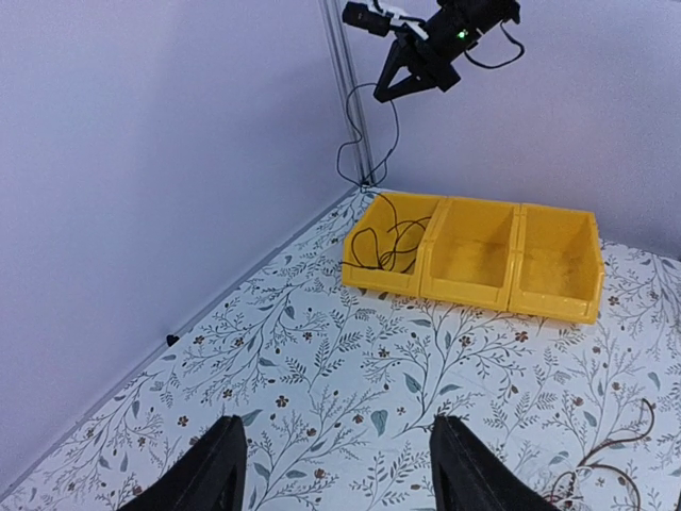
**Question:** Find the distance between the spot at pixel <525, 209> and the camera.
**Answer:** 49.3 cm

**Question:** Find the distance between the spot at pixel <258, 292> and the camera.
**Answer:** 59.9 cm

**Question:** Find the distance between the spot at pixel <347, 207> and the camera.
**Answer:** 75.8 cm

